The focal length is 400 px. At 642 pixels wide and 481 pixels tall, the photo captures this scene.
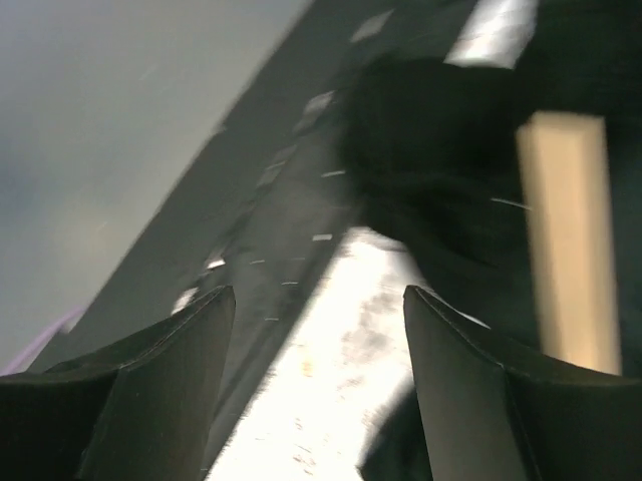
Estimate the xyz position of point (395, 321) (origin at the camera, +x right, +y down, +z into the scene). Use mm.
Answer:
(55, 56, 289)

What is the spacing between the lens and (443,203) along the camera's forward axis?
0.873 feet

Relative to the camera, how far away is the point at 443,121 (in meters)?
0.28

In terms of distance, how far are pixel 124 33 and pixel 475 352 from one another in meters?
0.35

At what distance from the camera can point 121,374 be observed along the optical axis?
0.07 meters

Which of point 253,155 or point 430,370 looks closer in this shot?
point 430,370

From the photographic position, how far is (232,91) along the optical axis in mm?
305

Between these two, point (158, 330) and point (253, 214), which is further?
point (253, 214)

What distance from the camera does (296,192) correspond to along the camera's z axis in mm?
298

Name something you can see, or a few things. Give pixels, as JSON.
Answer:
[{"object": "cream bar", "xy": [567, 241]}]

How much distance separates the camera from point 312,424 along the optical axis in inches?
10.89

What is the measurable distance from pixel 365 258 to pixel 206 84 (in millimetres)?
182

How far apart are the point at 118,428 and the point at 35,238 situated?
27.9cm

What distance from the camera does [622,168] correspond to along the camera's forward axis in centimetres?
23.0

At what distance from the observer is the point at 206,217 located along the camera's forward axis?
0.955ft

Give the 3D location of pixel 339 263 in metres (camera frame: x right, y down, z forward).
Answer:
(0.014, 0.013, 0.294)

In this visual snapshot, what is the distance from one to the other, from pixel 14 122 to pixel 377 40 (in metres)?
0.29
